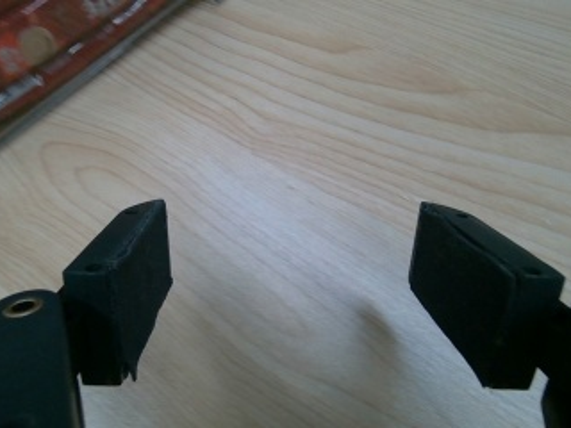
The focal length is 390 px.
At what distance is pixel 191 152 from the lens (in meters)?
0.15

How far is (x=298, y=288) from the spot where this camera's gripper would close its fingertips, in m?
0.02

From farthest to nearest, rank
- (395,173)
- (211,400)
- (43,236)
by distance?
1. (395,173)
2. (43,236)
3. (211,400)

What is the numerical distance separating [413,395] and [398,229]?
0.176 ft

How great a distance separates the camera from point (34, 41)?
140 millimetres

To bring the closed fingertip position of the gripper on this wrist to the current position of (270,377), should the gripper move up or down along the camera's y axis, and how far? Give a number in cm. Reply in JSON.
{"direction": "down", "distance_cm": 3.9}

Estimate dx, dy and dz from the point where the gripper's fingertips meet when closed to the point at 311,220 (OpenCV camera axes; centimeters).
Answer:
(0.8, -0.6, 2.6)

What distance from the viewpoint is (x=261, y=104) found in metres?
0.17

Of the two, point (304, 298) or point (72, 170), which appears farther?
point (72, 170)

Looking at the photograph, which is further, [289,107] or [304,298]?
[289,107]

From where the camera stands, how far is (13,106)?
0.476ft

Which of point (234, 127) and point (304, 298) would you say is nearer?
point (304, 298)

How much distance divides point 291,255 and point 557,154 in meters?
0.12

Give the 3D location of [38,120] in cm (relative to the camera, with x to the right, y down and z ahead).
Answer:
(-10.5, -4.0, 15.7)

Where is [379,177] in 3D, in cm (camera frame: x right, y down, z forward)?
(3.5, -1.4, 15.0)

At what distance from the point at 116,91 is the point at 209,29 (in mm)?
61

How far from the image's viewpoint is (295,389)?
0.361 feet

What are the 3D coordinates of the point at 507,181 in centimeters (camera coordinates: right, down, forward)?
(8.4, -1.3, 15.2)

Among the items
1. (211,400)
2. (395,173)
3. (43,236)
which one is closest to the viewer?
(211,400)

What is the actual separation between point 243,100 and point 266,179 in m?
0.04

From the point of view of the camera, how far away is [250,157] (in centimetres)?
15.3

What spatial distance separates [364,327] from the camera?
12.0 cm

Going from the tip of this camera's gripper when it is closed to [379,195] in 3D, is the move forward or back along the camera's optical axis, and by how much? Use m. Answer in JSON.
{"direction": "forward", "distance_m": 0.033}

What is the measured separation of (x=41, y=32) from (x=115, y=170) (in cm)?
5.9

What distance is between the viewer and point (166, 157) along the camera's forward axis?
15.1cm

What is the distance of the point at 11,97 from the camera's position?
14.3cm

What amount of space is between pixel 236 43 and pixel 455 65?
10.5cm
